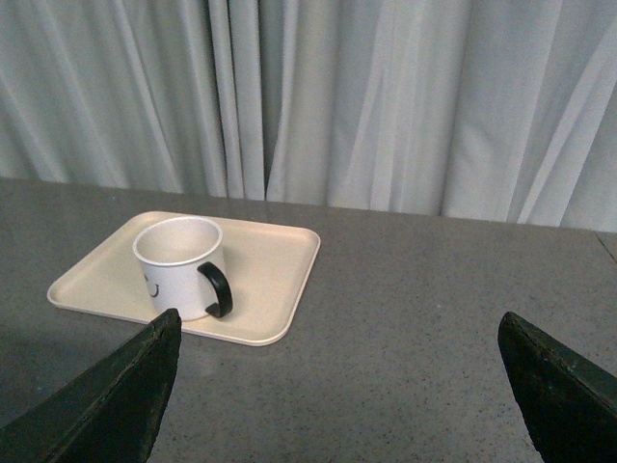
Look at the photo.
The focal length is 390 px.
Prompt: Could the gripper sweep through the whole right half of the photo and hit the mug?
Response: No

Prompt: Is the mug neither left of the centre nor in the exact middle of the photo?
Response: No

